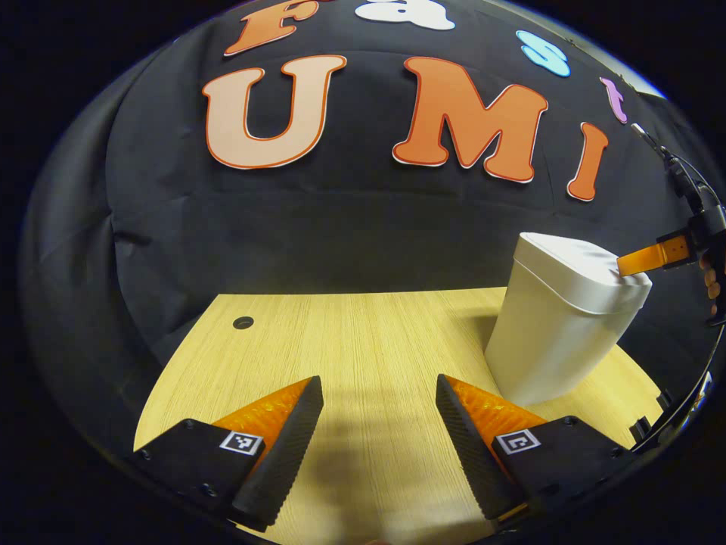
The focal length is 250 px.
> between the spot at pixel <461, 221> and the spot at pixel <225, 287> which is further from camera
The spot at pixel <225, 287>.
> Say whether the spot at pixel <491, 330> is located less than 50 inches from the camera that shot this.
Yep.
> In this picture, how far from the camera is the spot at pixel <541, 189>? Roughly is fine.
About 18 inches.
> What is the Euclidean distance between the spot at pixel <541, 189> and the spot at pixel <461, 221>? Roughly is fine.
About 10 inches.
